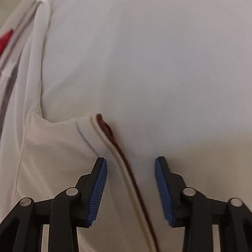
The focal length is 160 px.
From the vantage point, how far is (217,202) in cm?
7.2

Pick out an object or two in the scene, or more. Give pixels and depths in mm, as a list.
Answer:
- collar (120, 153): 131 mm
- white shirt (169, 57): 140 mm

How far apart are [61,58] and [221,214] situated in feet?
0.797

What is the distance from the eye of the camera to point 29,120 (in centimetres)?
17.7

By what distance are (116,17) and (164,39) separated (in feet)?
0.290

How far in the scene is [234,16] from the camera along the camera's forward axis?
123 millimetres

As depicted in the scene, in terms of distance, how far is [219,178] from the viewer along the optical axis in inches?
3.94

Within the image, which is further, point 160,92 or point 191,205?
point 160,92

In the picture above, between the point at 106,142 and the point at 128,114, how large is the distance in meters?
0.031

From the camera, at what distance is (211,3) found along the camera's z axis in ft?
0.454

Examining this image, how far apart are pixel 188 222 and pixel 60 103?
17.1 cm

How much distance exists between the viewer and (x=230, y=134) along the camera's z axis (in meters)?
0.105

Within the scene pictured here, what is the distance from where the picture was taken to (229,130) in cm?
10.6

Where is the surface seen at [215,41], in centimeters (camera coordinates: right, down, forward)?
(9.0, -8.5, 12.6)

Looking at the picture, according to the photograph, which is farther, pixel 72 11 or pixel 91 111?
pixel 72 11

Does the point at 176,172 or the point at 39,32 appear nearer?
the point at 176,172

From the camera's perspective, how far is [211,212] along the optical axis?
6.6 centimetres

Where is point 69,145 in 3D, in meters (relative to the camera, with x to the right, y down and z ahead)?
(-0.053, 0.019, 0.144)
